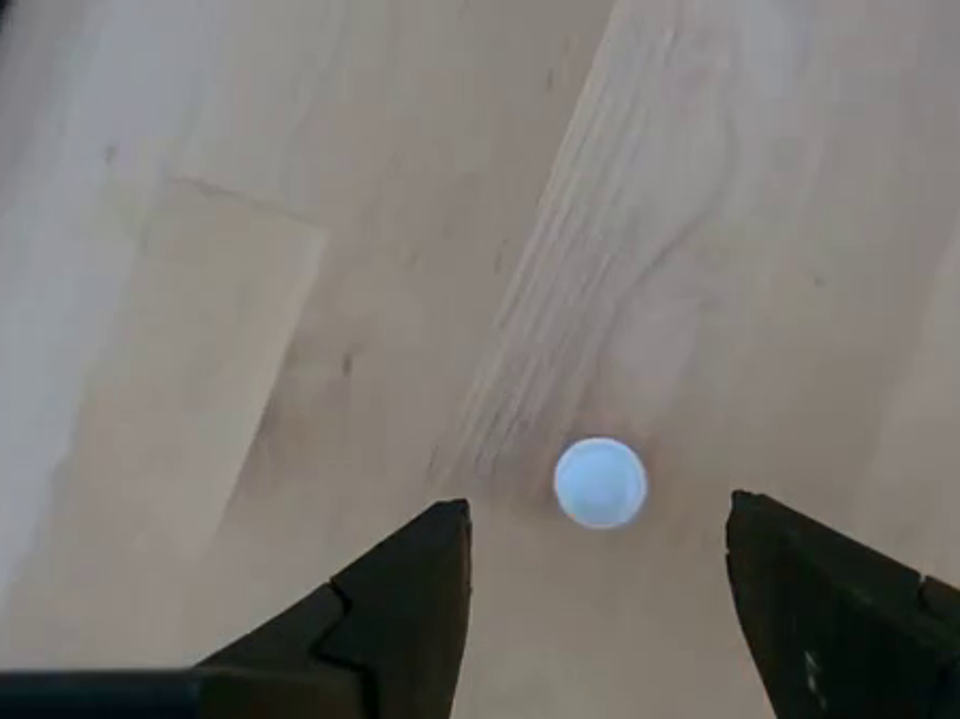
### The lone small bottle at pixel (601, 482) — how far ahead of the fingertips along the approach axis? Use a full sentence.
Counting only the direction the gripper points, the lone small bottle at pixel (601, 482) is ahead of the jaw tips by 1.5 cm.

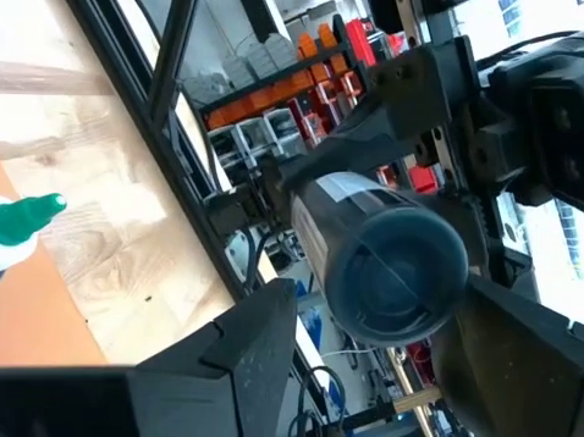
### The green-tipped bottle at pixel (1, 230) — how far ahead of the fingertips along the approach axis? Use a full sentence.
Counting only the direction the gripper points, the green-tipped bottle at pixel (1, 230) is ahead of the jaw tips by 2.9 cm.

